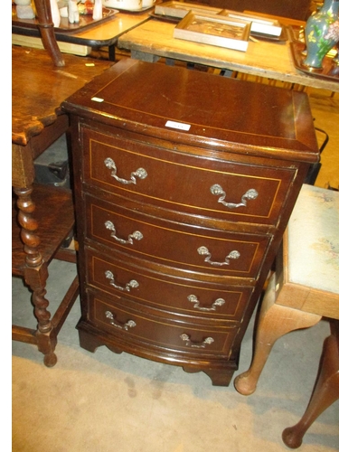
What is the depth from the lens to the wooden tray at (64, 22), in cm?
124.2
